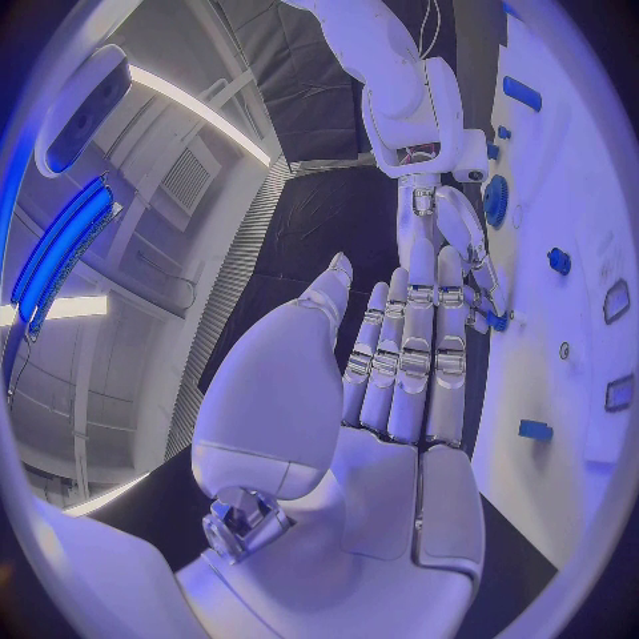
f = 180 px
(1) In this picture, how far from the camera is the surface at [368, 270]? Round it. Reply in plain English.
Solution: From where the picture was taken, the surface at [368, 270] is about 81 cm away.
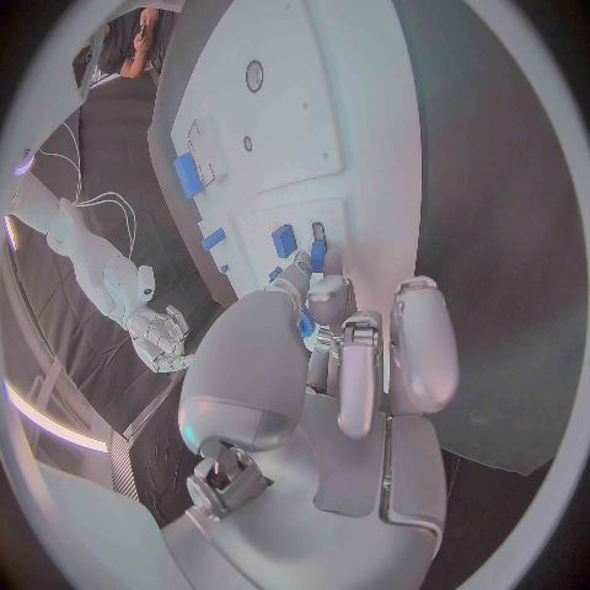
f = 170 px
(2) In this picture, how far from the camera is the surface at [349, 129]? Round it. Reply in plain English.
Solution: From where the picture was taken, the surface at [349, 129] is about 8 cm away.
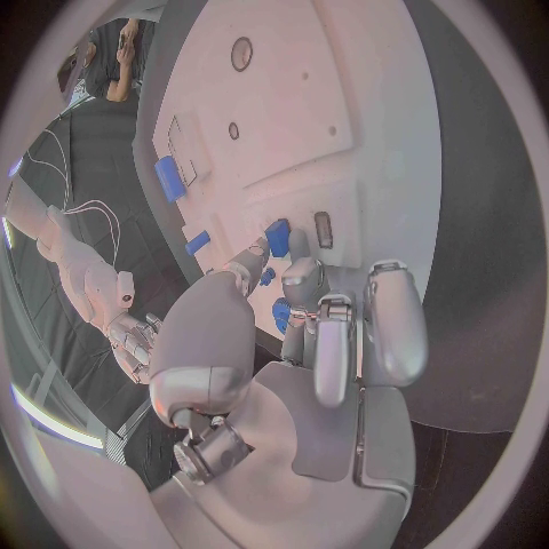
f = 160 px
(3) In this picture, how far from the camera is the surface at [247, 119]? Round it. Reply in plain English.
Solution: From where the picture was taken, the surface at [247, 119] is about 10 cm away.
